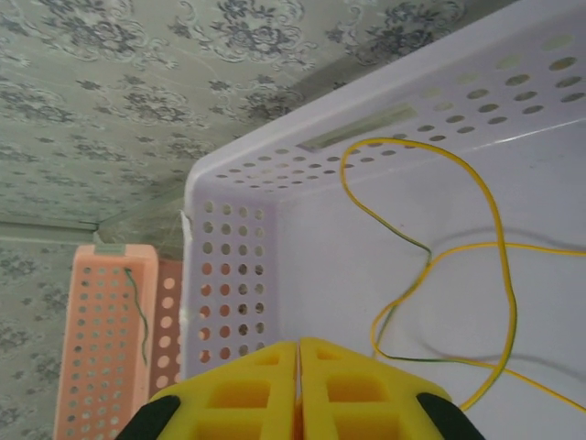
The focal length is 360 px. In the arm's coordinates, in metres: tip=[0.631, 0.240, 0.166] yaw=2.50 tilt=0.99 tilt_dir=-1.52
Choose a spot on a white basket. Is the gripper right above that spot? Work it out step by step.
White basket: at (491, 93)
Where the gripper would land: (475, 331)
Gap right in the image: about 0.037 m
Gap up in the image: about 0.101 m
Image right, in the arm's axes = (cos(yaw), sin(yaw)) = (cos(2.50), sin(2.50)) = (-0.801, 0.598)
Image up, in the arm's axes = (-sin(yaw), cos(yaw)) = (-0.598, -0.801)
Move = gap right * image right + gap up * image up = 0.037 * (-0.801, 0.598) + 0.101 * (-0.598, -0.801) = (-0.090, -0.059) m
New position = tip + move = (0.631, 0.240) + (-0.090, -0.059) = (0.541, 0.181) m
Distance to move = sqrt((-0.090)^2 + (-0.059)^2) = 0.108 m
Lined up (within 0.02 m)? 0.108 >= 0.02, so no
